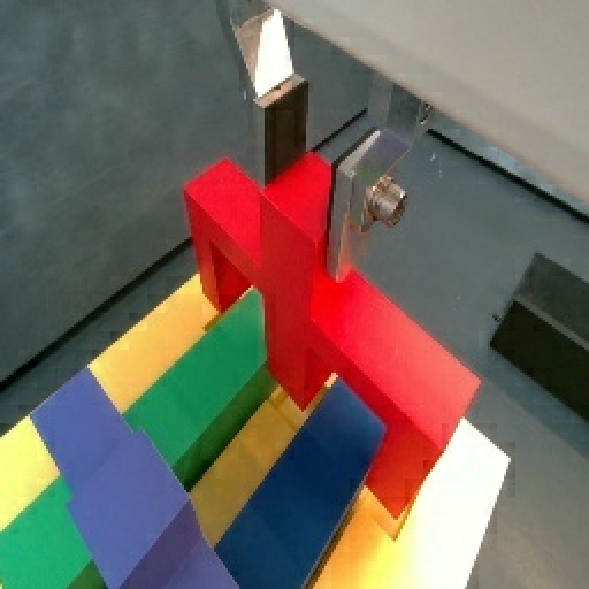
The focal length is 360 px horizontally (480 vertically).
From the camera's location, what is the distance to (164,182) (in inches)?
14.19

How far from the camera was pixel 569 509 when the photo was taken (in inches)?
10.17

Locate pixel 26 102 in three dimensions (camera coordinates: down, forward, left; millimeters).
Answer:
(-121, 295, 216)

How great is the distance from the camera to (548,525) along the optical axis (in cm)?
25.2

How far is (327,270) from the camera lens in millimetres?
137

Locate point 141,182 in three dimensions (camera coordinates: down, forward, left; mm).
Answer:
(-83, 347, 141)

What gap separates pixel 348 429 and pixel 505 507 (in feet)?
0.492

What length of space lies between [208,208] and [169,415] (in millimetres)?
85

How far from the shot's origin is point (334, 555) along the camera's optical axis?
0.187 meters

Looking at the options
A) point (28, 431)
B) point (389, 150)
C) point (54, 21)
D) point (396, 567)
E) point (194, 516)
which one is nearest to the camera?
point (389, 150)

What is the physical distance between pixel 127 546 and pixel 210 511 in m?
0.083

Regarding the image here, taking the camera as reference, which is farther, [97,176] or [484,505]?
[97,176]

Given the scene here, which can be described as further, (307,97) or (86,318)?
(86,318)

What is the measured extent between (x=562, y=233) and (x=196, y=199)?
0.448 meters

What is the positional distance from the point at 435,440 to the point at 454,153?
468mm

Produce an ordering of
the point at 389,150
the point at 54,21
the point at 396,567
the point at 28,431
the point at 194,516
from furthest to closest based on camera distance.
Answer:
the point at 54,21
the point at 28,431
the point at 396,567
the point at 194,516
the point at 389,150

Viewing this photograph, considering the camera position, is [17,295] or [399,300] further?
[399,300]

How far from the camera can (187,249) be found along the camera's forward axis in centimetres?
37.6

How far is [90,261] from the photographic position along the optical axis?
0.319 meters

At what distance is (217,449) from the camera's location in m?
0.213

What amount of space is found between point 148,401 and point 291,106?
137 millimetres

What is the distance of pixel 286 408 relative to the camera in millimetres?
254

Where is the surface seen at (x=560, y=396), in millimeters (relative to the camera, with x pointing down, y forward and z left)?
(64, 303, -232)
